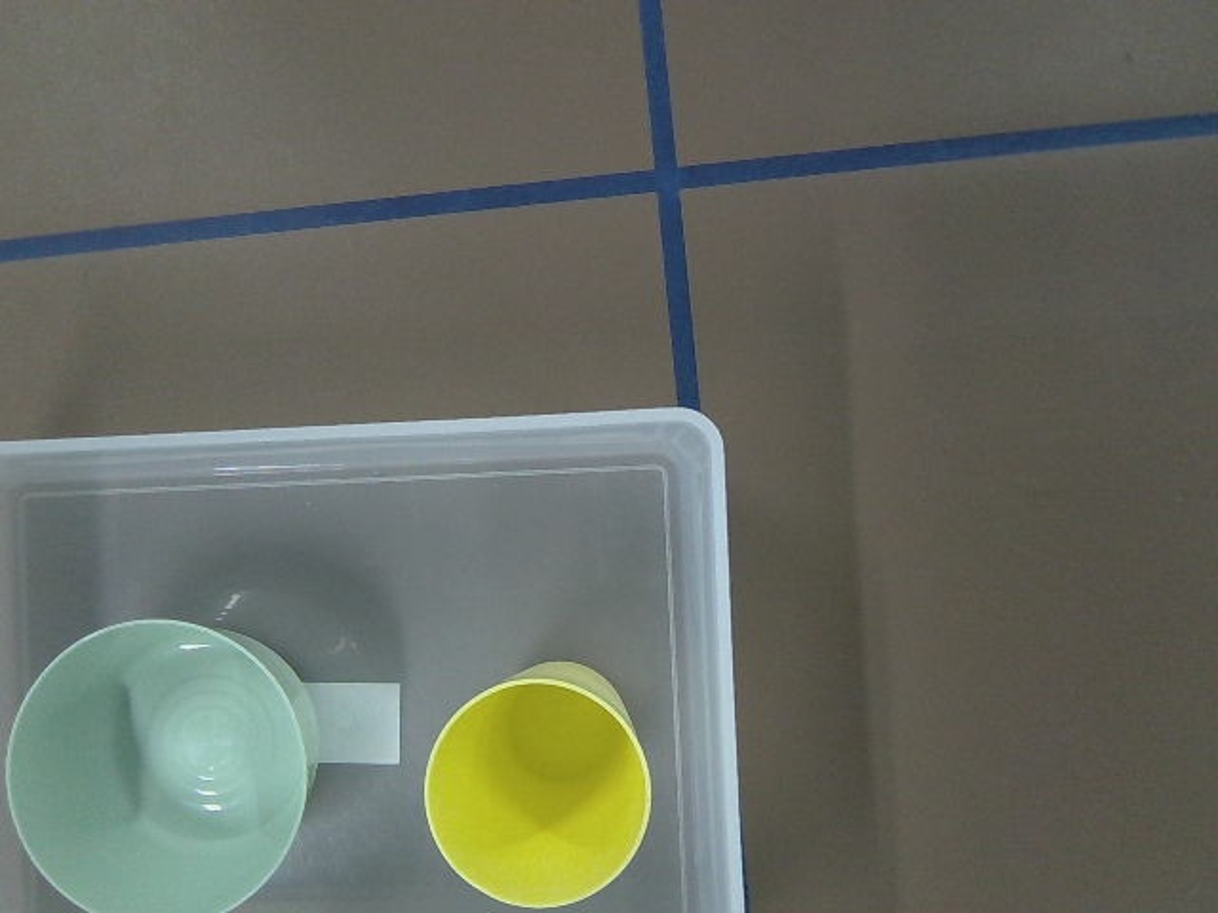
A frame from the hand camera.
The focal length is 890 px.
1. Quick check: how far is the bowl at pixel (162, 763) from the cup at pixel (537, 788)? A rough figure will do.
About 0.16 m.
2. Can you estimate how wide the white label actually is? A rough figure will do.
About 0.04 m.
